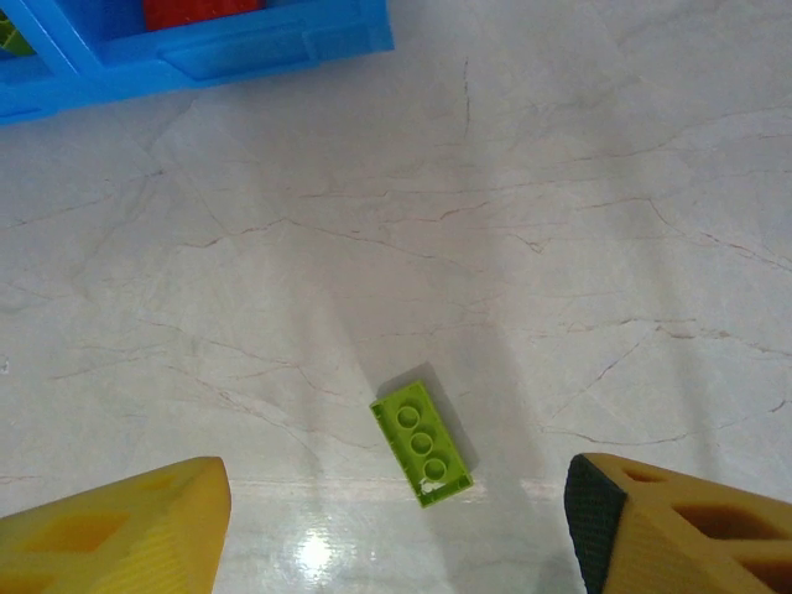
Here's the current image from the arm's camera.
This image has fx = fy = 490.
If the gripper heads right from where it is now, is it moving away from the blue tray located at <97, 55>? (yes/no)
Answer: Yes
Does the distance from the fingertips to the lime-green lego located at <411, 423>, in a straight line, come to at most 0.1 meters? (yes/no)
Answer: No
Say whether the blue tray located at <97, 55> appears up or down from the lime-green lego located at <411, 423> in the image.
Answer: Up
